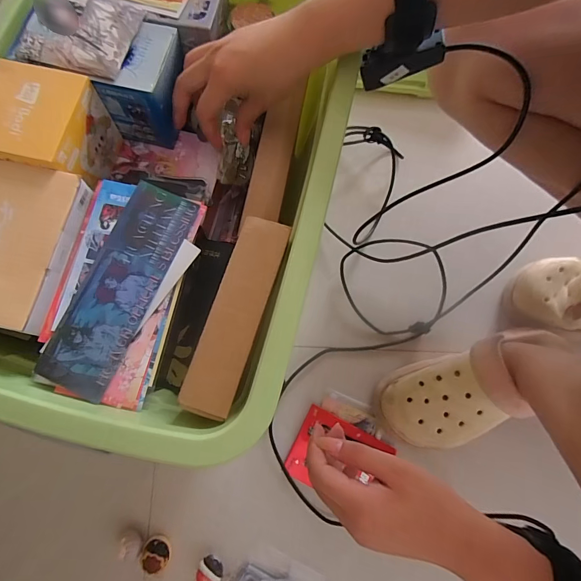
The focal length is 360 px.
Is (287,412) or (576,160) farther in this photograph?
(287,412)

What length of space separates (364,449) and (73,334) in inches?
9.90

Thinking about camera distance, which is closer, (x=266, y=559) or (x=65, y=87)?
(x=65, y=87)

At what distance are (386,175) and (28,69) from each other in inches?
20.49

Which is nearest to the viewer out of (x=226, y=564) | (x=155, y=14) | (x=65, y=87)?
(x=65, y=87)

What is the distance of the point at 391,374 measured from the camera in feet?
1.701

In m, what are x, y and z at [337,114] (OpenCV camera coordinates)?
(0.037, -0.150, 0.307)

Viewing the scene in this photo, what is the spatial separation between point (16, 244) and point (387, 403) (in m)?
0.443

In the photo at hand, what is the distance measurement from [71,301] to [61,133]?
0.474ft

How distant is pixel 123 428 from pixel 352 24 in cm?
34.0

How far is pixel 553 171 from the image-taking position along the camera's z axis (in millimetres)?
404

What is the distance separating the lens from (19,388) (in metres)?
0.246

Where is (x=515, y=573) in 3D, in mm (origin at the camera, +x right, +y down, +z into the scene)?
(146, 188, 261)

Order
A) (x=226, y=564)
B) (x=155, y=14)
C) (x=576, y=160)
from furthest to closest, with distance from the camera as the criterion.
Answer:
(x=226, y=564), (x=576, y=160), (x=155, y=14)

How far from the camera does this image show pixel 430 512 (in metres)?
0.269

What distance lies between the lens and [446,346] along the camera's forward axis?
1.778 feet

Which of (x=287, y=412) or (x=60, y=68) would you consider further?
(x=287, y=412)

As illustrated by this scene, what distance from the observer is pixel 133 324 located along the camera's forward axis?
0.893 ft

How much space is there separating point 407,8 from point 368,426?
468 millimetres

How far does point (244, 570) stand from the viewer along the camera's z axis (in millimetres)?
455

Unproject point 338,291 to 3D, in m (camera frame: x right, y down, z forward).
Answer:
(0.067, 0.001, 0.550)

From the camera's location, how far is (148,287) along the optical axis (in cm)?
27.8

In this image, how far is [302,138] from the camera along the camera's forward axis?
0.438 metres
